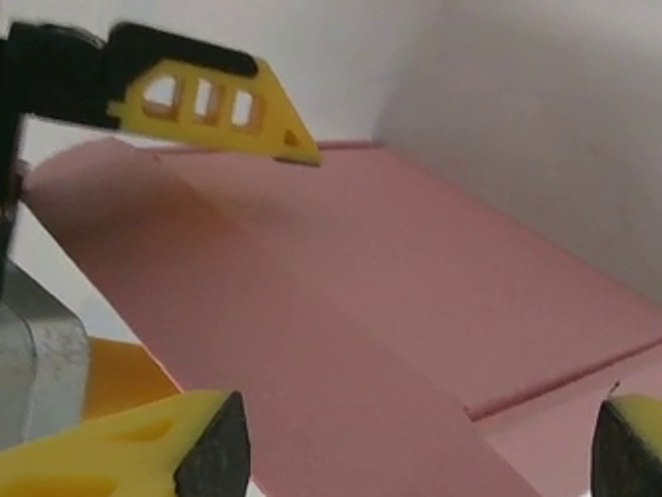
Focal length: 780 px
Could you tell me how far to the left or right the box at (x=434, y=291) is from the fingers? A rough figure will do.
right 4 millimeters

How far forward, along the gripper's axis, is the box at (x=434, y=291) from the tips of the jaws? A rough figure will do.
around 101 millimeters

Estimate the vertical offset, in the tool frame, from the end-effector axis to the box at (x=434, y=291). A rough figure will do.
down 55 millimeters

